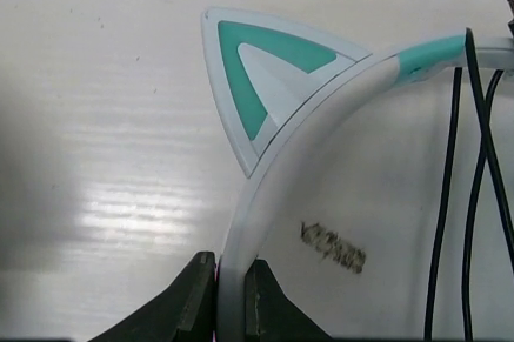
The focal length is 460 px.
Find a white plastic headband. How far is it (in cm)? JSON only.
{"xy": [287, 81], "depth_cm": 13.9}
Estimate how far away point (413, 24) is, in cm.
19.0
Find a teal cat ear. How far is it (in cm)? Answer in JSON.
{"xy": [268, 62], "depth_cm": 13.8}
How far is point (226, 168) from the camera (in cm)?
18.9
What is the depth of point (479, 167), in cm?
19.0
